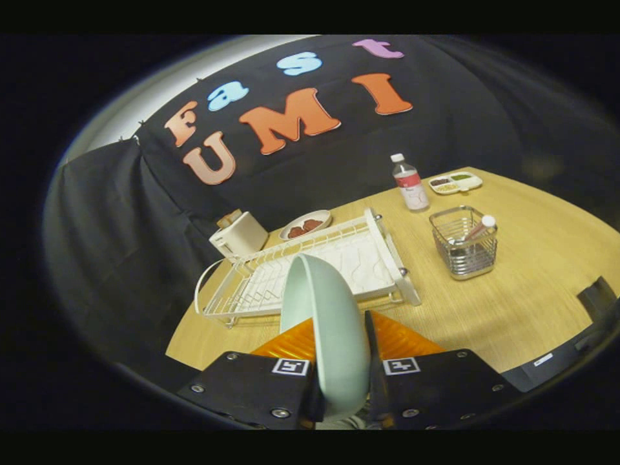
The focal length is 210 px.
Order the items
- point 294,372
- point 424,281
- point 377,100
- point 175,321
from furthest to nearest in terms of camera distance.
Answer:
point 175,321 > point 377,100 > point 424,281 > point 294,372

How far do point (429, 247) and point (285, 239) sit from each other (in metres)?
0.46

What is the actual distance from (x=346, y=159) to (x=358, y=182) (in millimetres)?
115

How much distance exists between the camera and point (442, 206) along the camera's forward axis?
18.16 inches

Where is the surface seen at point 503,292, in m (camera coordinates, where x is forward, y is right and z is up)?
(0.196, 0.273, -0.097)

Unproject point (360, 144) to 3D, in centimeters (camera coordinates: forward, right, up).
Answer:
(70.2, 17.5, 37.5)

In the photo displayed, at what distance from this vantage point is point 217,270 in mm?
887

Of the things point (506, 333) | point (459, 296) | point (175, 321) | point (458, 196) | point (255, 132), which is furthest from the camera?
point (175, 321)

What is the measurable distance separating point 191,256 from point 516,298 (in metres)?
1.24

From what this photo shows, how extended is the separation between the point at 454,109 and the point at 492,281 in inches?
29.58

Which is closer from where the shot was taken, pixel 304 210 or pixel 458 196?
pixel 458 196

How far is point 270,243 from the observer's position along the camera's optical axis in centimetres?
82.2

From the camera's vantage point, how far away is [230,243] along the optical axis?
26.86 inches

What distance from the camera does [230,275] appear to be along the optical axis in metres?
0.54

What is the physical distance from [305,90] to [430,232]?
701mm

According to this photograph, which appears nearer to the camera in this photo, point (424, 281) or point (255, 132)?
point (424, 281)

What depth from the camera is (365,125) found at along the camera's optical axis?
657mm

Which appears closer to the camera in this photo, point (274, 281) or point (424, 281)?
point (424, 281)

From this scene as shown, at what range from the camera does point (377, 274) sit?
37.9cm

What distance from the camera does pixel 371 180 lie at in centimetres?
77.2

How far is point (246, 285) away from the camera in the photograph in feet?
1.95

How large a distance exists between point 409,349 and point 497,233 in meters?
0.38

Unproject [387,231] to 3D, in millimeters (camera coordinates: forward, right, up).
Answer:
(473, 180, 4)
